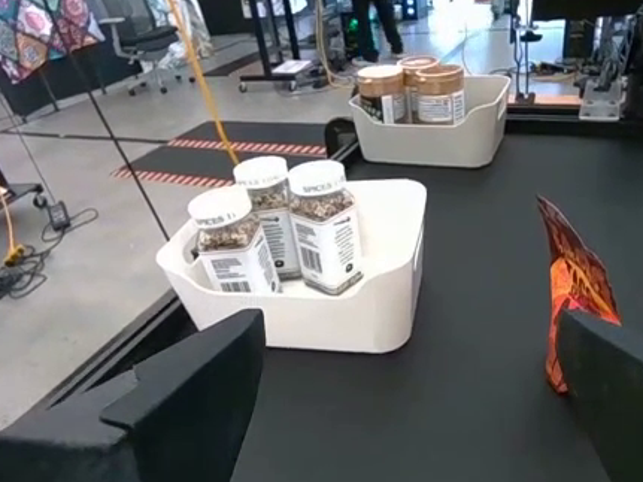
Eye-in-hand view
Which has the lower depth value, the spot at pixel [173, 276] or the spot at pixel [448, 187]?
spot at pixel [173, 276]

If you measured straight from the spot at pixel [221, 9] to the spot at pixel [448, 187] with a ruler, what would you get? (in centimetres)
541.2

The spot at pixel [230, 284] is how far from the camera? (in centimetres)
38.5

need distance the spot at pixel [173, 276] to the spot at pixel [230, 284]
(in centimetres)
4.2

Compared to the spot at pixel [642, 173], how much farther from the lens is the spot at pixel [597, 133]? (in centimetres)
10.7

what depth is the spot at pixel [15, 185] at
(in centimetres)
294.4

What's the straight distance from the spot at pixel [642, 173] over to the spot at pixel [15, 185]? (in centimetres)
323.0

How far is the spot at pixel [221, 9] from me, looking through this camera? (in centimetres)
527.8

